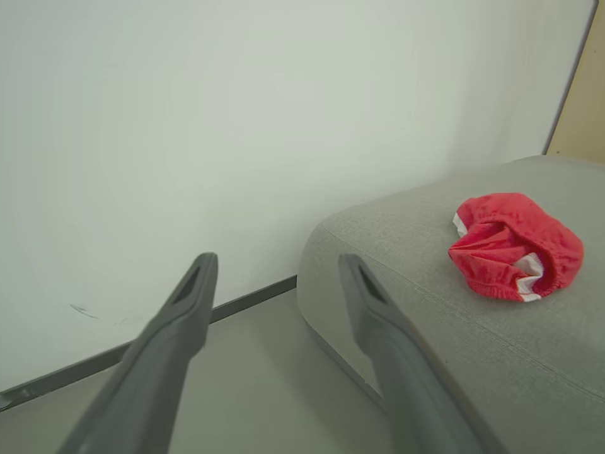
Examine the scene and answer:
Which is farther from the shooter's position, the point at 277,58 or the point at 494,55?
the point at 494,55

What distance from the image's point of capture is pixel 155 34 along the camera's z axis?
51.0 cm

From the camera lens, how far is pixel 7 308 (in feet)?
1.749

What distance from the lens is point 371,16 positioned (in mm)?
752

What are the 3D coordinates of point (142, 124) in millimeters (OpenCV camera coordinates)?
(-300, -192, 554)

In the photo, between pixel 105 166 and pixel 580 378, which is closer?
pixel 580 378

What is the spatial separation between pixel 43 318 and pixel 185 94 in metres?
0.532

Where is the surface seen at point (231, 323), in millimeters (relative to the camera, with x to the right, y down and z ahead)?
(-192, 263, 832)

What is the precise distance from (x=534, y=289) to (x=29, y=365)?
912 millimetres

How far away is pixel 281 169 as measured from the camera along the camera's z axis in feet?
2.560

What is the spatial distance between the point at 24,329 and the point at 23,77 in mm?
474

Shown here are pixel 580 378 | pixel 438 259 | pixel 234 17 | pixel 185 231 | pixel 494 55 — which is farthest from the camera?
pixel 494 55

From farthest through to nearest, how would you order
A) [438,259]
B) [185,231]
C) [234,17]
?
1. [185,231]
2. [234,17]
3. [438,259]

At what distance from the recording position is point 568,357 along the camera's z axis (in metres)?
0.343

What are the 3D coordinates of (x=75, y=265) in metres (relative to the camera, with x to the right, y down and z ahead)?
(-0.450, 0.078, 0.579)

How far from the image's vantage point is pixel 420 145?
3.552 feet

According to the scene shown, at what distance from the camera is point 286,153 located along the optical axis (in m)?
0.771

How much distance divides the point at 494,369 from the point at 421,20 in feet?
2.942

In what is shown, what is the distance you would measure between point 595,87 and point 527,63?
390 mm

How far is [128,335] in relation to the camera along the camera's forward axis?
0.704 metres

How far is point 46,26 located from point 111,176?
0.255m

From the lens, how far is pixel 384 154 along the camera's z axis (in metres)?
0.994

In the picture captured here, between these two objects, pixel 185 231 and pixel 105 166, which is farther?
pixel 185 231
